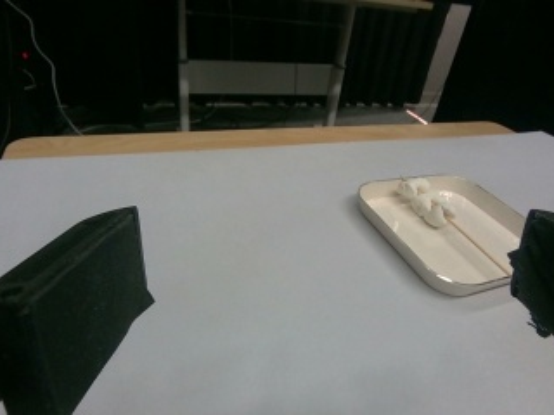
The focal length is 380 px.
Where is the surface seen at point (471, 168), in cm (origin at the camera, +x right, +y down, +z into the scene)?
(25.7, -5.1, 48.3)

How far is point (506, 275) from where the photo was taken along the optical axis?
0.308 m

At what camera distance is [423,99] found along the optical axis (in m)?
2.524

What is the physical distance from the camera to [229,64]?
5.509 feet

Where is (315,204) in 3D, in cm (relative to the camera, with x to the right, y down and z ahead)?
(3.9, -0.3, 37.3)

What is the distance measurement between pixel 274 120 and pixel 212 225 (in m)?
1.888

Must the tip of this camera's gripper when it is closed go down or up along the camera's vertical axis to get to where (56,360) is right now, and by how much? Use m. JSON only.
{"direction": "down", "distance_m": 0.017}

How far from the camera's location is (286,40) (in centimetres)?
178.5

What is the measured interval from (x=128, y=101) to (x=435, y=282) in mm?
1699

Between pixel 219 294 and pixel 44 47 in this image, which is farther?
pixel 44 47

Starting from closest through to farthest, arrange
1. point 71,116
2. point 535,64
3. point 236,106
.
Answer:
point 535,64, point 71,116, point 236,106

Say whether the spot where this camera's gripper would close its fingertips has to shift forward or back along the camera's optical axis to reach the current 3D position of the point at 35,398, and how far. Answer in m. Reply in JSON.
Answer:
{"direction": "back", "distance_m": 0.053}

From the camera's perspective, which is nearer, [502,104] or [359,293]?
[359,293]

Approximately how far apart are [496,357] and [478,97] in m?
1.366

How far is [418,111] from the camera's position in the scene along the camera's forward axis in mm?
2485

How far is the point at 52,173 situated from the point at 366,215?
307mm

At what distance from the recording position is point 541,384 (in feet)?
0.752

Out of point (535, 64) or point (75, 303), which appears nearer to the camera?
point (75, 303)

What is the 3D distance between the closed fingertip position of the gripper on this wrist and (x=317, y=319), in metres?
0.159

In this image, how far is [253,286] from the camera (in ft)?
0.904

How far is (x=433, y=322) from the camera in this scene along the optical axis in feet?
0.861

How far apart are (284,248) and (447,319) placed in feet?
0.442

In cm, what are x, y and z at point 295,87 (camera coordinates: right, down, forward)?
(8.9, -58.2, 181.4)

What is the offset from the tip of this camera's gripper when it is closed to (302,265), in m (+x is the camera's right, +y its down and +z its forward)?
(0.006, 0.039, 0.186)

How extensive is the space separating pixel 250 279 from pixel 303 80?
1.665 m

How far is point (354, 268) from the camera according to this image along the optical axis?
30.0 cm

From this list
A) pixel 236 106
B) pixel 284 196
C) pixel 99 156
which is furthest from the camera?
pixel 236 106
